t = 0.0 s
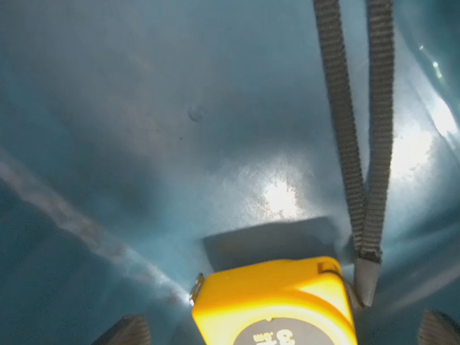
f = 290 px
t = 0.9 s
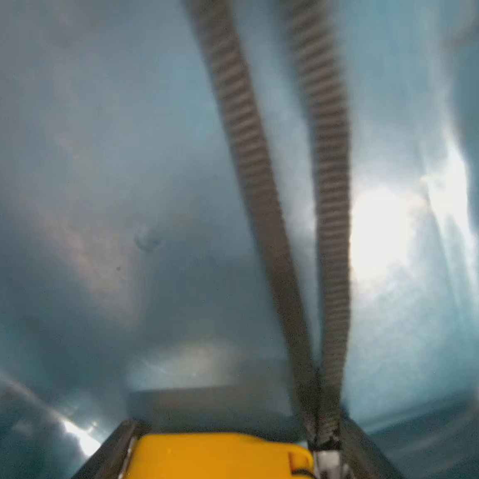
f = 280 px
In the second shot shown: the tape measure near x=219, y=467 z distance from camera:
7.7 cm
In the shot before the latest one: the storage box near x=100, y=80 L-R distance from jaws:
Left by 5.6 cm
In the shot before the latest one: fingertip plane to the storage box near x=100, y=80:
3.8 cm
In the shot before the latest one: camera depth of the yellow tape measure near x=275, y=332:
10.3 cm
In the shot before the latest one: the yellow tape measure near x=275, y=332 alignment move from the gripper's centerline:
Right by 0.4 cm, down by 1.2 cm
